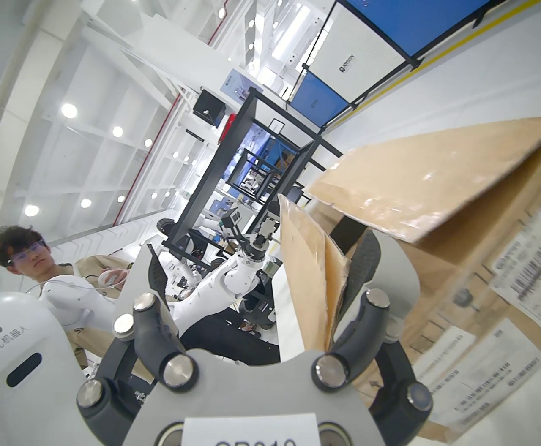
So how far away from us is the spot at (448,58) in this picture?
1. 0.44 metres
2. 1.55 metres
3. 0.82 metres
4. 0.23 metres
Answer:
2
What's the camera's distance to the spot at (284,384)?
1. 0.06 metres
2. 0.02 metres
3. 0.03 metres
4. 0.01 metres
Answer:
1
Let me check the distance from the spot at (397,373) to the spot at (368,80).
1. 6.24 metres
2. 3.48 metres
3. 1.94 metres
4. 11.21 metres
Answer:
2
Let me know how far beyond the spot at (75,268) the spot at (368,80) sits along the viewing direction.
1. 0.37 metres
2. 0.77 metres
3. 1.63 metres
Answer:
3
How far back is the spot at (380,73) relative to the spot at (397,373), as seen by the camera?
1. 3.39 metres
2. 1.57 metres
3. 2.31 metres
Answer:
3
